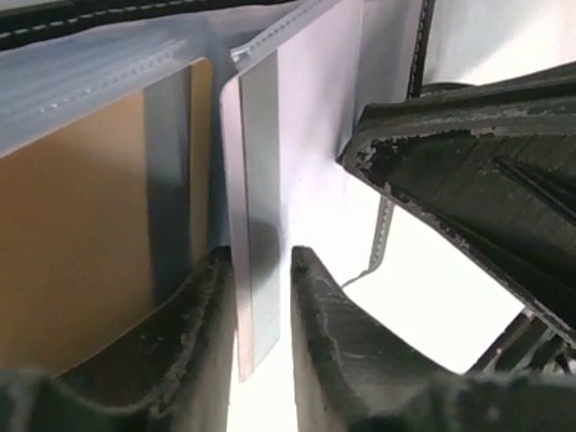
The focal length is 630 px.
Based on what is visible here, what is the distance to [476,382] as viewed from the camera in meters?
0.035

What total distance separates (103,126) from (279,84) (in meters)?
0.047

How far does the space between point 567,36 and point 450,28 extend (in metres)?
0.089

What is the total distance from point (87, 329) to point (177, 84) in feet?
0.149

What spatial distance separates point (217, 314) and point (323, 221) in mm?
76

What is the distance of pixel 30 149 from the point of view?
0.275 ft

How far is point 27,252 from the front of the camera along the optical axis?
9.1 cm

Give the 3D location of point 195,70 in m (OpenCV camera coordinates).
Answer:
(-0.016, -0.026, 0.109)

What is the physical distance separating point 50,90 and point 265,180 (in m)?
0.062

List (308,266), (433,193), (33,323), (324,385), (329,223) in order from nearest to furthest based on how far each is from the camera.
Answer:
(324,385) < (33,323) < (308,266) < (433,193) < (329,223)

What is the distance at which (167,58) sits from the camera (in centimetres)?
10.2

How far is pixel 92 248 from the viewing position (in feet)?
0.338

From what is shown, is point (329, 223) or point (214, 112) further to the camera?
point (329, 223)

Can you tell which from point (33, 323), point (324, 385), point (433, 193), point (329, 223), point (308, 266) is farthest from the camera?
point (329, 223)

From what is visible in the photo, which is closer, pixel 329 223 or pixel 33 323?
pixel 33 323

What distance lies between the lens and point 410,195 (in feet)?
0.518

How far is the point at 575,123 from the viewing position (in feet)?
0.440

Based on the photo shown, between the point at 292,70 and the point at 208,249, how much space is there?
4.2cm

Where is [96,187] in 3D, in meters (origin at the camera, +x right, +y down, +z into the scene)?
(-0.030, -0.004, 0.098)

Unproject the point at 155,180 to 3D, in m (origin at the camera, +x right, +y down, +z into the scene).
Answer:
(-0.023, -0.006, 0.111)

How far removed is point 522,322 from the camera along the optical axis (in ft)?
1.298

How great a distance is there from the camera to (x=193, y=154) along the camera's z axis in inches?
4.63

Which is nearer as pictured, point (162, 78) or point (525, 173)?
point (162, 78)
